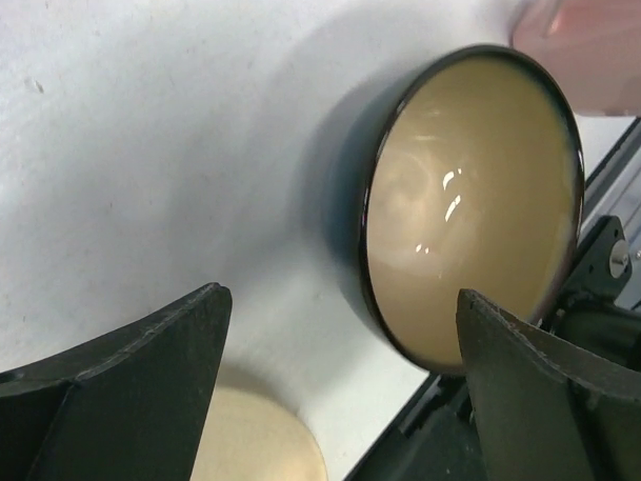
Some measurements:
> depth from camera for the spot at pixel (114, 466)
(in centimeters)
Estimated at 8.4cm.
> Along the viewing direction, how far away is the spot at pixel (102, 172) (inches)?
The camera is 6.3in from the spot at pixel (102, 172).
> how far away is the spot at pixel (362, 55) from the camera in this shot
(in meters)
About 0.201m from the camera.
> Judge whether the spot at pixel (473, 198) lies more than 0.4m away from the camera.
nope
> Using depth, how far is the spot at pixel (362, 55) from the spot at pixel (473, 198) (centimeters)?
approx 8.7cm
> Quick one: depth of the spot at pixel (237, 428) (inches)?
It's about 7.6in away.
